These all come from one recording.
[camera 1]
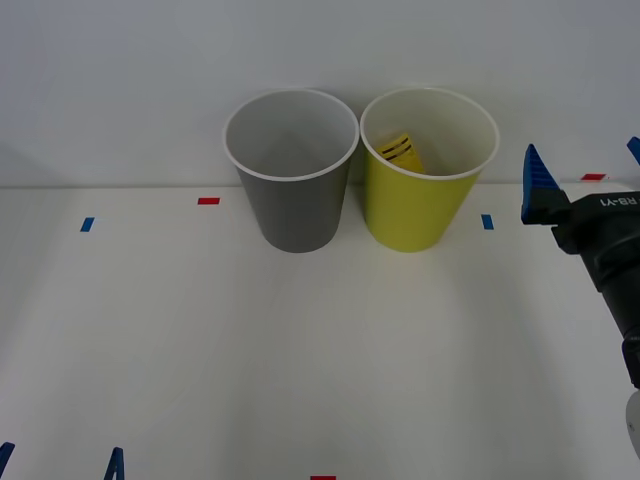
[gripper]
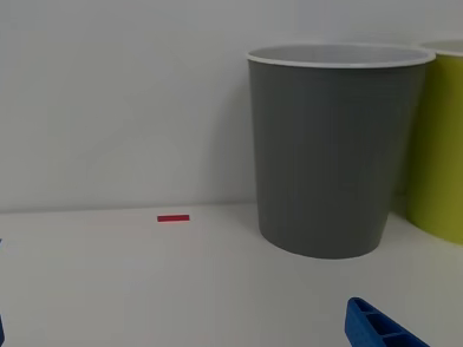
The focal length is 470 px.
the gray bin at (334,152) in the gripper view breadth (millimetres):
165
